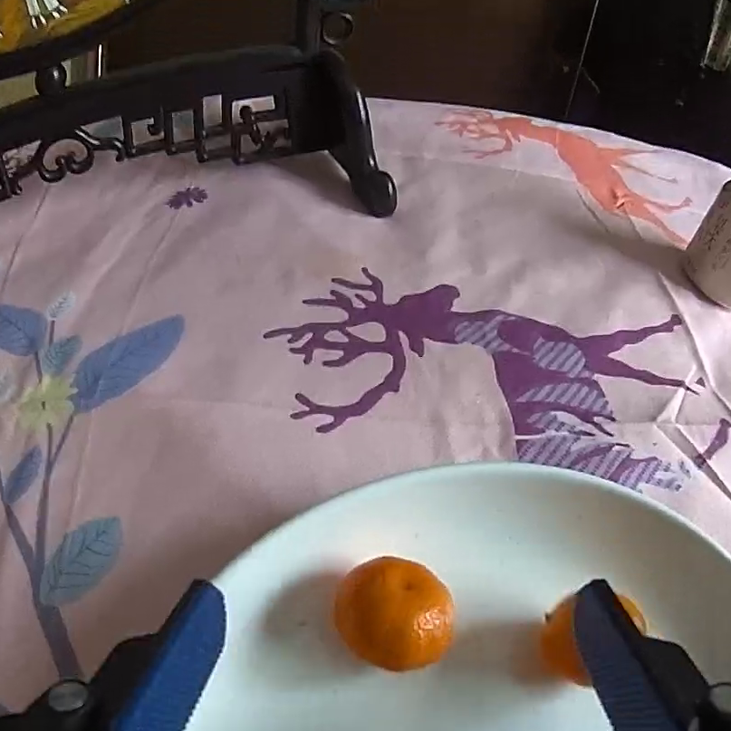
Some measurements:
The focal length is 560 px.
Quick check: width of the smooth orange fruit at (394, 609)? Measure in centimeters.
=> For the smooth orange fruit at (394, 609), the width is 3.8 cm.
